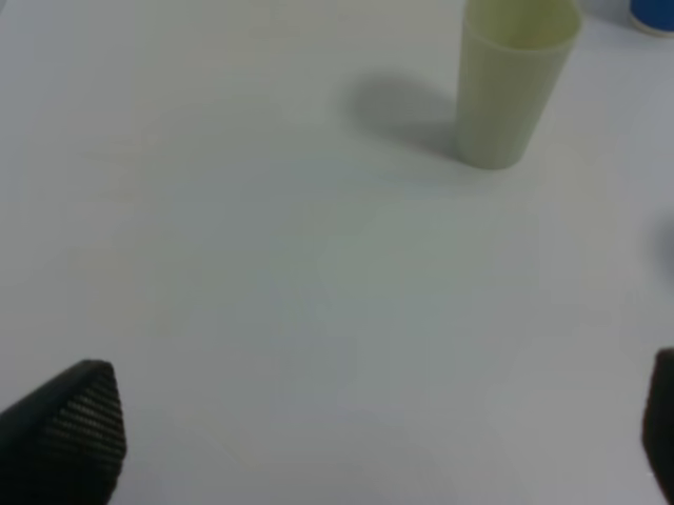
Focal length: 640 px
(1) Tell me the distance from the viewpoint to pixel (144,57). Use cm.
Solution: 55.7
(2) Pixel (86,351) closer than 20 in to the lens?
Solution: yes
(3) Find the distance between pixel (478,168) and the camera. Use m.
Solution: 0.468
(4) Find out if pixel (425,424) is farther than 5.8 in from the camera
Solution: yes
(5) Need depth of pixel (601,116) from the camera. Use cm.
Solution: 50.3
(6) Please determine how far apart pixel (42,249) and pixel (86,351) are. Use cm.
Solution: 9.2
